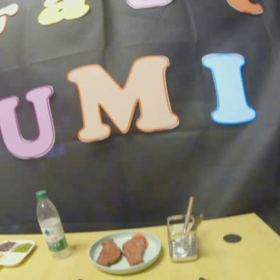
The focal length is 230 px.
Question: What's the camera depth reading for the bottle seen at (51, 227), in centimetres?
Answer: ~58.3 cm

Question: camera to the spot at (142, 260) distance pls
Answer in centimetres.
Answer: ~52.6 cm

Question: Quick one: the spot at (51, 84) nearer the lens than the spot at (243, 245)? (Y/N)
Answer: N

